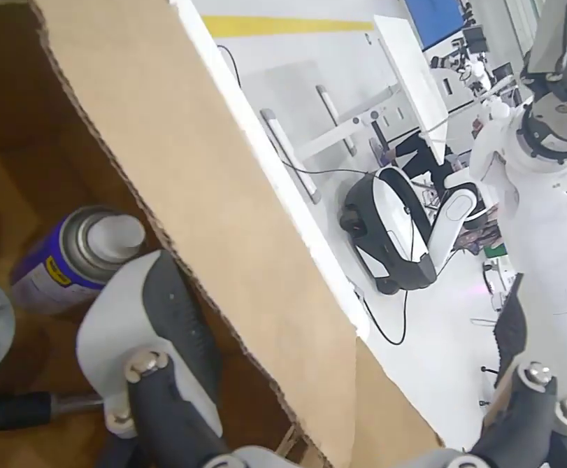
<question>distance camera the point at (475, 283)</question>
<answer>3881 millimetres</answer>
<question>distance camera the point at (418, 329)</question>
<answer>2274 millimetres</answer>
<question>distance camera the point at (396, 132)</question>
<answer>2839 millimetres</answer>
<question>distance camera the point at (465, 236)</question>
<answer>2251 millimetres</answer>
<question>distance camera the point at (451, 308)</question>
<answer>2974 millimetres</answer>
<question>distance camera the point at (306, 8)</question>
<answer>2395 millimetres</answer>
